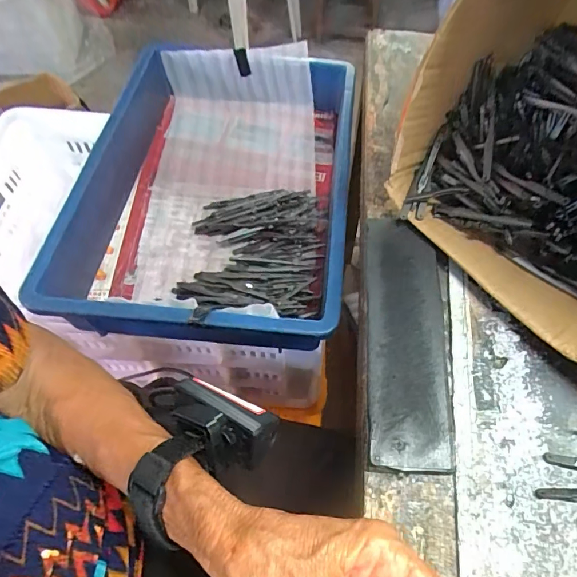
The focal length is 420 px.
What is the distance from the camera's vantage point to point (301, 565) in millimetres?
181

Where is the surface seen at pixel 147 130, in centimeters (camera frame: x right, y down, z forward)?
(-17.8, -20.0, 57.1)

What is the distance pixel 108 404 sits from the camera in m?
0.273

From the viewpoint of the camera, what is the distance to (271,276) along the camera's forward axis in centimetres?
47.2

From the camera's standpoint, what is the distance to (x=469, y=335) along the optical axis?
12.81 inches

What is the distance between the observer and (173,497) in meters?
0.220

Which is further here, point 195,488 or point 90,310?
point 90,310

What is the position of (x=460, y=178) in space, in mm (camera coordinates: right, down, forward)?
(145, -92, 355)

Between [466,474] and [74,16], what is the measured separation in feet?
5.914

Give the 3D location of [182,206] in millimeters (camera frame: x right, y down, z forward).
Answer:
(-129, -100, 542)

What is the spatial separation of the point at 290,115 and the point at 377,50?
0.154 metres

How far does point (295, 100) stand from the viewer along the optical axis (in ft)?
2.025

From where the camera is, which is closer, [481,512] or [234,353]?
[481,512]

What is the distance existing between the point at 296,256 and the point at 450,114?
8.45 inches

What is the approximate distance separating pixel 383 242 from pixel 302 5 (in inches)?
56.56

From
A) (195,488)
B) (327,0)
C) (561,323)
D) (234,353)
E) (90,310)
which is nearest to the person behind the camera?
(195,488)

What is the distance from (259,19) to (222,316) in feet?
4.854

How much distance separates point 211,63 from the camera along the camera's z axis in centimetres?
58.5

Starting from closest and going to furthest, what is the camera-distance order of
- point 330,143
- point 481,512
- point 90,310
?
point 481,512 → point 90,310 → point 330,143

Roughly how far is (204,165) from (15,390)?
1.275 feet

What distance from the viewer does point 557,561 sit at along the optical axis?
0.240 meters

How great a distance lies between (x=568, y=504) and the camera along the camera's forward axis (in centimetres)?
25.7

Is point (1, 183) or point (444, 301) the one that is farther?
point (1, 183)
